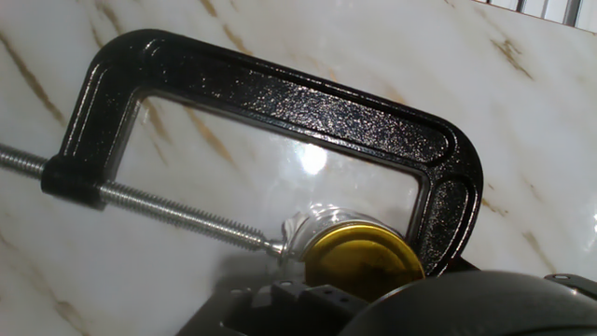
From the camera, how far is the surface at (127, 197)? Answer in metres. Digits only.

0.297

From the camera, how far is the lid seen at (362, 261)? Answer in metres. Digits only.

0.228

From the camera, how far is the surface at (17, 119)? Answer in metres. Digits only.

0.308

